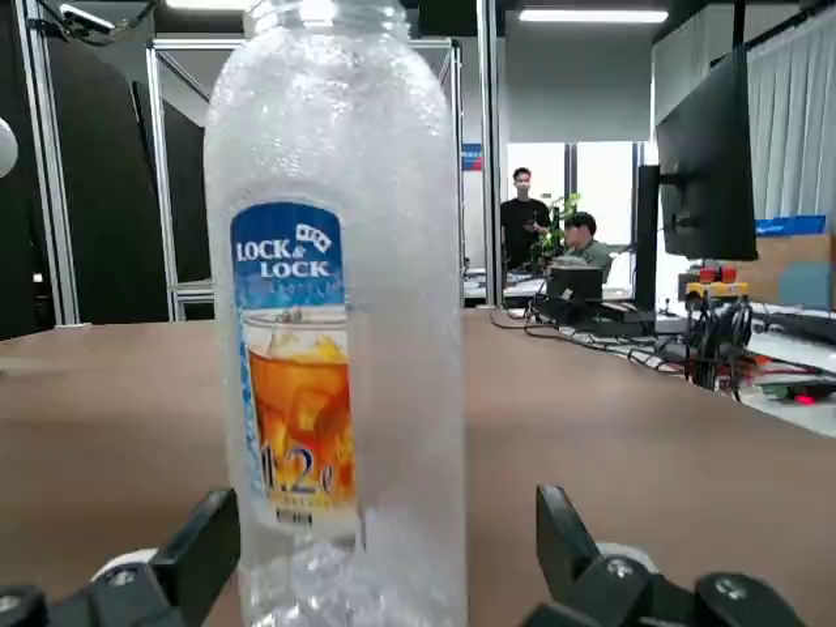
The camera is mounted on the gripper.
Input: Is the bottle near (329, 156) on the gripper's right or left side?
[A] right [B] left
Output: [B]
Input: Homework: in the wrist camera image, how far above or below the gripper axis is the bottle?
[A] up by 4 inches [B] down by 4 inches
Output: [A]
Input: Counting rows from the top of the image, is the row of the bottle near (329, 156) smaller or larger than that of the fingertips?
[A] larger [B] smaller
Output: [B]
